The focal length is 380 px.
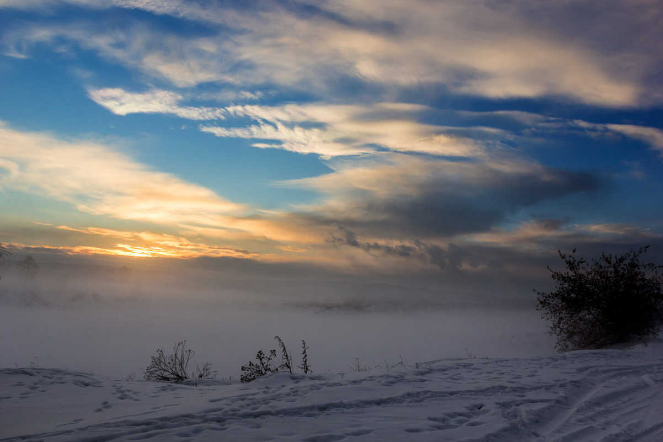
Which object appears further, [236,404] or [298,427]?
[236,404]

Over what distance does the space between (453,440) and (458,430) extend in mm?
546

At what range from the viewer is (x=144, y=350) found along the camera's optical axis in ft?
224

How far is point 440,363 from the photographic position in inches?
506

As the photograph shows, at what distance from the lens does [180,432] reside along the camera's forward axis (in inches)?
240

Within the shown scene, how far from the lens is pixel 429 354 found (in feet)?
145

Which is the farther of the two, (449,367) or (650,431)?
(449,367)

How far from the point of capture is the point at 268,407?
7516 mm

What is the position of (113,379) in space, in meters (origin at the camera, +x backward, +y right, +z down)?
(-11.55, -6.59, 4.81)

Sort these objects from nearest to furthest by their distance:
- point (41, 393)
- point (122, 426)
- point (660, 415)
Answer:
1. point (122, 426)
2. point (660, 415)
3. point (41, 393)

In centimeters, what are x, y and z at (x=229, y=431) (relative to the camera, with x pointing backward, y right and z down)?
(-617, -165, 341)

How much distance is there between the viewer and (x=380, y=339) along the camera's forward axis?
7931 cm

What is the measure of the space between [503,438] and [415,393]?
2.45 m

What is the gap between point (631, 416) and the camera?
764 centimetres

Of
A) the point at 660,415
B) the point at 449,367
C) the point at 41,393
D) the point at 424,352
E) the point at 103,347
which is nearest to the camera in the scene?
the point at 660,415

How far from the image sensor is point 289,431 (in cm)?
625

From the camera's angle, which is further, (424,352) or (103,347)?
(103,347)

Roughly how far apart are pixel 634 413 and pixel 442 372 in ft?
14.7

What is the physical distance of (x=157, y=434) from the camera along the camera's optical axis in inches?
237

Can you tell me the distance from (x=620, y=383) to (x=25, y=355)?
7906 centimetres

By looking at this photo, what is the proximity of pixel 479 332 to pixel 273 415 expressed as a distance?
6159cm

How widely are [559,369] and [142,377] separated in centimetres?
1549

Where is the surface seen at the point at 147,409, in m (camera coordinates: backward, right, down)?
(-7.97, -3.84, 3.93)
